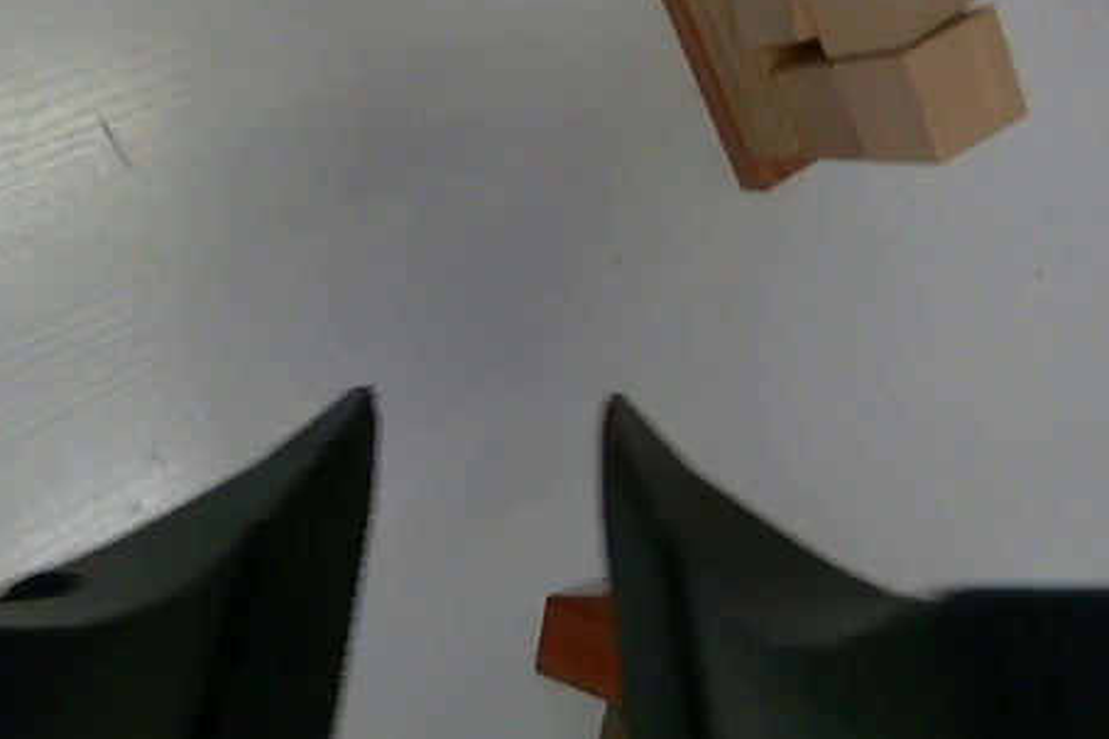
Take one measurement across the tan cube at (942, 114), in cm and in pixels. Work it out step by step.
Actual size ≈ 2.9 cm
Edges: (915, 44), (957, 153)
Size in pixels = √((957 - 915)² + (153 - 44)²) = 117 px
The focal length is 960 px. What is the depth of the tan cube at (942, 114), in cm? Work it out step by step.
Distance = focal length × actual size / size in pixels = 960 × 2.9 / 117 = 23.8 cm
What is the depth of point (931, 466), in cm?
37.9
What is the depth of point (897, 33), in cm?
22.6
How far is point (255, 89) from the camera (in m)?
0.284
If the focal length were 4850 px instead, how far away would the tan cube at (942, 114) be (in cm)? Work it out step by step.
Distance = focal length × actual size / size in pixels = 4850 × 2.9 / 117 = 120.2 cm
